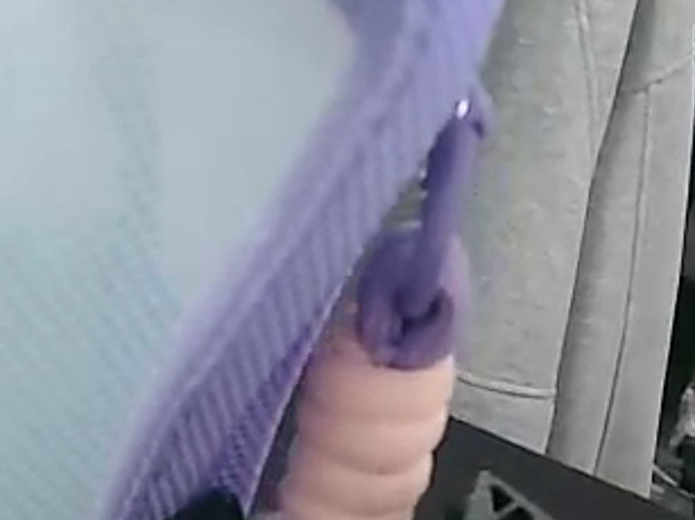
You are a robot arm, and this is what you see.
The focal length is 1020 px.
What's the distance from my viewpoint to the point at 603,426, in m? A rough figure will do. 0.71
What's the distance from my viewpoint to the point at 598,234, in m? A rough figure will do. 0.67
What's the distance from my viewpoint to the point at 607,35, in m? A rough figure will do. 0.63
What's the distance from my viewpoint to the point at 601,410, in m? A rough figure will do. 0.71
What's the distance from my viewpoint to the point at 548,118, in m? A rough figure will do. 0.63
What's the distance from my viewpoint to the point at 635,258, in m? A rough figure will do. 0.68
